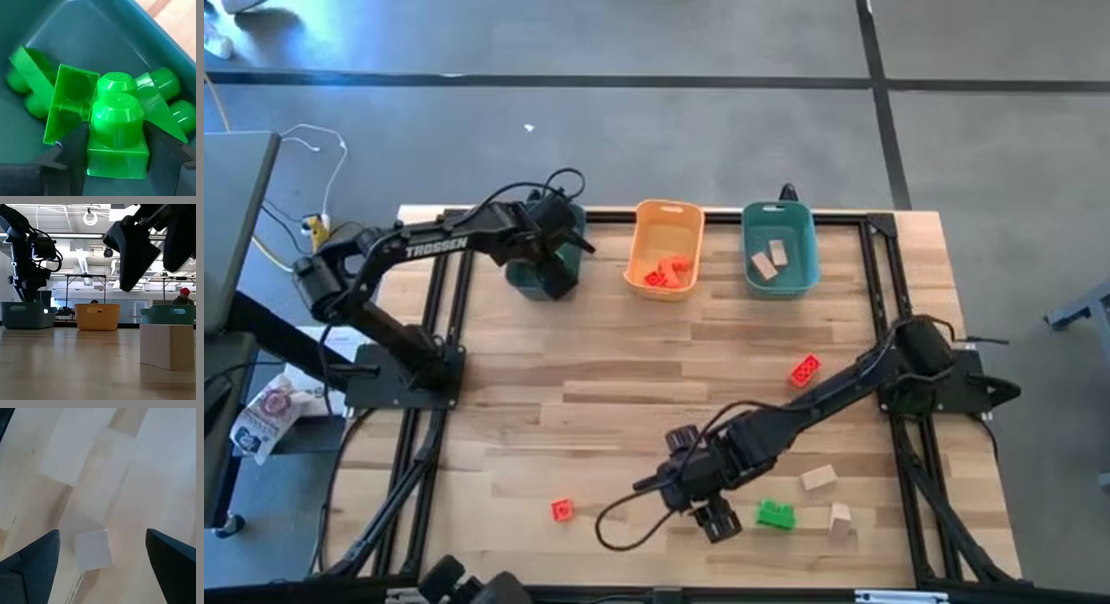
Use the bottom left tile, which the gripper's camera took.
**how wide the pale tan block near (92, 550) is (cm)? Round it.**
3 cm

**Tell me how far into the scene the pale tan block near (92, 550) sits, measured from the camera. (in cm) Round it.**
17 cm

